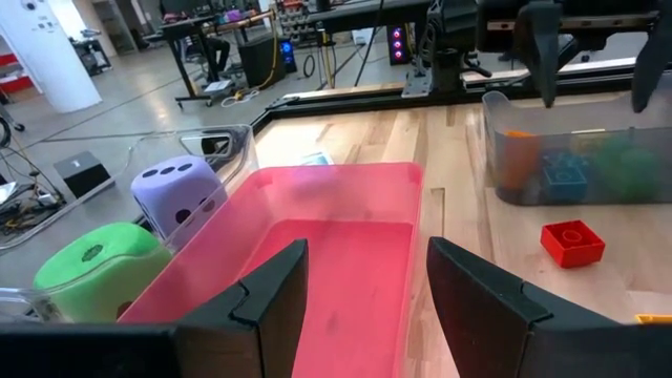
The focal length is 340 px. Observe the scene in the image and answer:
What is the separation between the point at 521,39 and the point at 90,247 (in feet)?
1.308

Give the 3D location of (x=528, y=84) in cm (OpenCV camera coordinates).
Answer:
(32.2, -18.3, 57.2)

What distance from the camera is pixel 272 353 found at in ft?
0.222

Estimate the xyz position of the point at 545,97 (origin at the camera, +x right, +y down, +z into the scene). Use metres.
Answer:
(0.158, -0.073, 0.258)

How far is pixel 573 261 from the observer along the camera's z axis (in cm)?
26.7

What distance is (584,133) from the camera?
0.957ft

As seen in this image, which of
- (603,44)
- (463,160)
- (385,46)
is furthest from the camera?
(385,46)

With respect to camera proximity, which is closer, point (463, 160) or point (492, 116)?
point (492, 116)

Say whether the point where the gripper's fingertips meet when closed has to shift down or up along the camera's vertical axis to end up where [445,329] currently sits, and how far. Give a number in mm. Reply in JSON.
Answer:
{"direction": "down", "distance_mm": 18}

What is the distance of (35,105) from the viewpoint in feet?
17.318

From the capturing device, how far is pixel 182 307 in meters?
0.269

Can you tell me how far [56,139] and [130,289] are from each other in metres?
5.046

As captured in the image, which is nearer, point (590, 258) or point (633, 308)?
point (633, 308)

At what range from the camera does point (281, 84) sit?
14.422 feet

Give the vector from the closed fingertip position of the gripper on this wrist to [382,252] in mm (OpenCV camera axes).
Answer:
(32, 39, 219)

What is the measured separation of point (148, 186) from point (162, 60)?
699.2 centimetres

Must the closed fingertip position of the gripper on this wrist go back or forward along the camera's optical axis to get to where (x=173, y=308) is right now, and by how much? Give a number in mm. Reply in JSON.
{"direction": "forward", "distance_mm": 152}

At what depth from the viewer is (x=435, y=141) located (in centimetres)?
50.8

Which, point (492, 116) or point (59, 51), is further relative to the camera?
point (59, 51)

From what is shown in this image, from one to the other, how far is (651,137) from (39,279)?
1.637 feet

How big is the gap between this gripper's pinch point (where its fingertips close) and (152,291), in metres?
0.206

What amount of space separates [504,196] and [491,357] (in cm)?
31.9

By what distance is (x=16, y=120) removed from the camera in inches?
193.15

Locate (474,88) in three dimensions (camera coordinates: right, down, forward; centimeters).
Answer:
(24.6, -18.9, 61.6)

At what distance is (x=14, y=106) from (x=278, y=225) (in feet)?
23.716

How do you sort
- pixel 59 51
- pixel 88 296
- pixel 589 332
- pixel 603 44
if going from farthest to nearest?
pixel 59 51, pixel 603 44, pixel 88 296, pixel 589 332

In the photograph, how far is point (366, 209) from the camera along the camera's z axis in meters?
0.369
